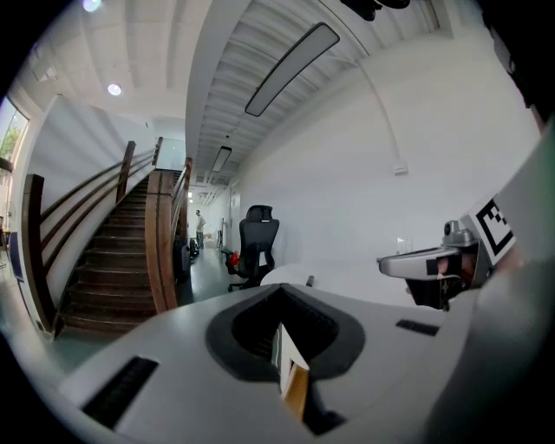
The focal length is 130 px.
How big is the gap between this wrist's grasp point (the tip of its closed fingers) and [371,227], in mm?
949

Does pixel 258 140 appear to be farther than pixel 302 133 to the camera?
Yes

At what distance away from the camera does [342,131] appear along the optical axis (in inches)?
37.65

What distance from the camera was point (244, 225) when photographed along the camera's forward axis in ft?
4.115

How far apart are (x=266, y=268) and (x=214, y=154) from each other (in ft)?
9.141

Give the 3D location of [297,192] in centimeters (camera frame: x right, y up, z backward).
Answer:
(22.2, 32.2, -143.9)

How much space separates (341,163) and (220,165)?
2.526 m

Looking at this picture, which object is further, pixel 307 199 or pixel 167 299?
pixel 307 199

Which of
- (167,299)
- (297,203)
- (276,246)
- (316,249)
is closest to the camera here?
(167,299)

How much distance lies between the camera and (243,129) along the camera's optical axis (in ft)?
6.364

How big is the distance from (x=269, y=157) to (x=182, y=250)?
2006mm

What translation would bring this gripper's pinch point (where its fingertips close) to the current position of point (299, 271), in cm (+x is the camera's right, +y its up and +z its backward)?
(9.0, -17.6, -46.0)

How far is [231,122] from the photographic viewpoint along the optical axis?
5.708ft

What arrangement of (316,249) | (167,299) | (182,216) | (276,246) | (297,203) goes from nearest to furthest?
(167,299), (316,249), (297,203), (276,246), (182,216)

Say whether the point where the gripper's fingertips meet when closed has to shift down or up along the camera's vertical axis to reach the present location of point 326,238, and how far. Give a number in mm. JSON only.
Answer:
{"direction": "down", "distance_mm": 102}

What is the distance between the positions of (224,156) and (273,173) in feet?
3.775

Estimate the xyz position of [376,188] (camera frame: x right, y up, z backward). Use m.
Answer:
(0.686, 0.230, -0.770)

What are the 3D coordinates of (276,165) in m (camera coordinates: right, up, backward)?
(-0.028, 0.824, -1.818)

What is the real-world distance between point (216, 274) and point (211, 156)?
8.603 feet

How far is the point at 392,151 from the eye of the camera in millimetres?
655

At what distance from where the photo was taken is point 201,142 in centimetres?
215.1

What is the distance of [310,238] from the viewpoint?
127.1 cm

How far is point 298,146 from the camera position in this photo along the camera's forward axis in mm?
1431

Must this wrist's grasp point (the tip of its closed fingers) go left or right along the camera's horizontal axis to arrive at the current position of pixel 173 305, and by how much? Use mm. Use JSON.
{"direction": "left", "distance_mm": 719}

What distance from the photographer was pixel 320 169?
3.874 ft

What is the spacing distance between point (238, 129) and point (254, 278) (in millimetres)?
2325

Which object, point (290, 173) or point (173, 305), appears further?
point (290, 173)
